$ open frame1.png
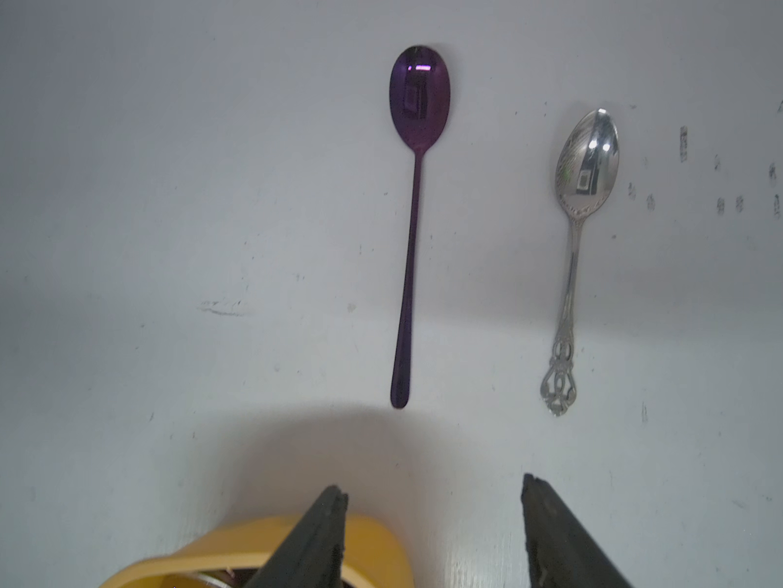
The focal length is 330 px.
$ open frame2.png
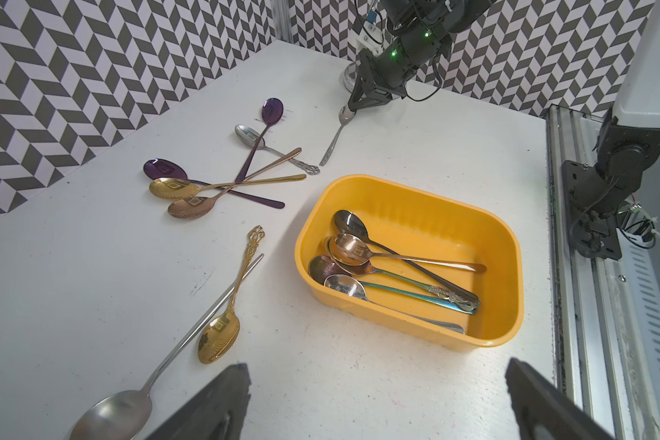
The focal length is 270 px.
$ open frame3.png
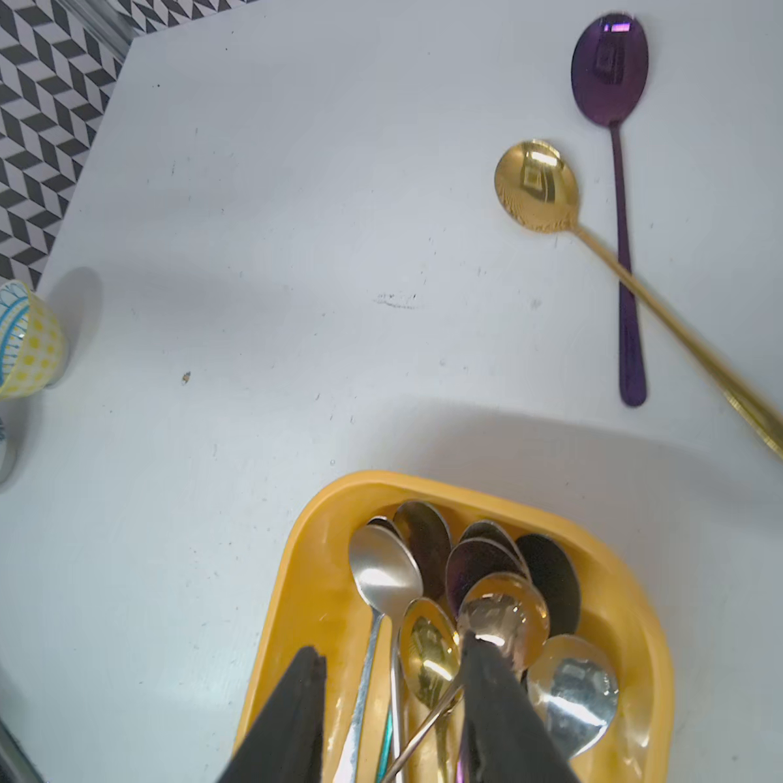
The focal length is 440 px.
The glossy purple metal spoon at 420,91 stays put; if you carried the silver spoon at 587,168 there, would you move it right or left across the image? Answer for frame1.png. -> left
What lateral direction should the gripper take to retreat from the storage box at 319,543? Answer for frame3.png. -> right
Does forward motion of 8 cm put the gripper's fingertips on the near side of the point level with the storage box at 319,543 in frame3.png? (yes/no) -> yes
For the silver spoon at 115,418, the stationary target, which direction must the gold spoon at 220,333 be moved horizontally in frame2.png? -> left
